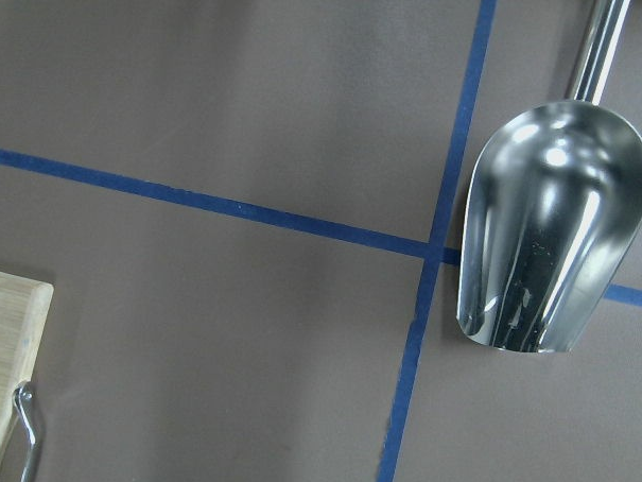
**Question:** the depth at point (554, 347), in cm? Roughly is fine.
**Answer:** roughly 29cm

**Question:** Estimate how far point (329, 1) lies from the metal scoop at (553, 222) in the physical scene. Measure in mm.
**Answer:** roughly 199mm

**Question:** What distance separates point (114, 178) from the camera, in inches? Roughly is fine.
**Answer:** roughly 13in

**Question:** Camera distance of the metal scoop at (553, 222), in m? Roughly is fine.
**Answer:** roughly 0.29m

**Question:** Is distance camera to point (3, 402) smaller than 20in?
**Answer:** yes

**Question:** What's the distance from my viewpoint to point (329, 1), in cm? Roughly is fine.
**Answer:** roughly 32cm

